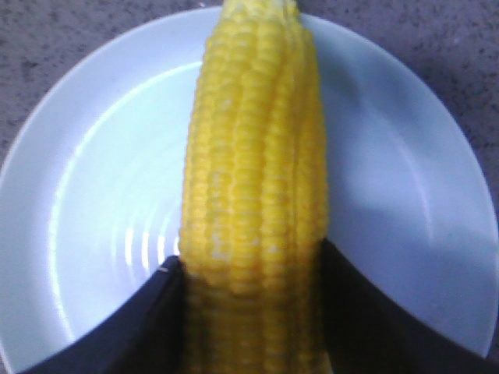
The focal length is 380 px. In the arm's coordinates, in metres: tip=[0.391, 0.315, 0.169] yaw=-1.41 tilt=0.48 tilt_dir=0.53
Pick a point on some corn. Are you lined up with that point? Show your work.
Corn: at (255, 202)
Where the gripper would land: (256, 283)
Offset right in the picture ≈ 0.003 m
Offset up in the picture ≈ 0.024 m
Picture right, in the arm's axes = (cos(yaw), sin(yaw)) = (cos(-1.41), sin(-1.41)) = (0.160, -0.987)
Picture up, in the arm's axes = (-sin(yaw), cos(yaw)) = (0.987, 0.160)
Move = offset right × picture right + offset up × picture up = 0.003 × (0.160, -0.987) + 0.024 × (0.987, 0.160) = (0.024, 0.001) m
New position = tip + move = (0.391, 0.315) + (0.024, 0.001) = (0.415, 0.316) m
Length of the move = √(0.024² + 0.001²) = 0.024 m
Lined up (within 0.02 m)? 0.024 ≥ 0.02, so no
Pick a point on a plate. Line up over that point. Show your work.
Plate: at (92, 171)
Where the gripper would land: (256, 283)
Offset right in the picture ≈ -0.077 m
Offset up in the picture ≈ 0.040 m
Picture right, in the arm's axes = (cos(yaw), sin(yaw)) = (cos(-1.41), sin(-1.41)) = (0.160, -0.987)
Picture up, in the arm's axes = (-sin(yaw), cos(yaw)) = (0.987, 0.160)
Move = offset right × picture right + offset up × picture up = -0.077 × (0.160, -0.987) + 0.040 × (0.987, 0.160) = (0.027, 0.082) m
New position = tip + move = (0.391, 0.315) + (0.027, 0.082) = (0.418, 0.397) m
Length of the move = √(0.027² + 0.082²) = 0.086 m
Already lined up (within 0.02 m)? 0.086 ≥ 0.02, so no
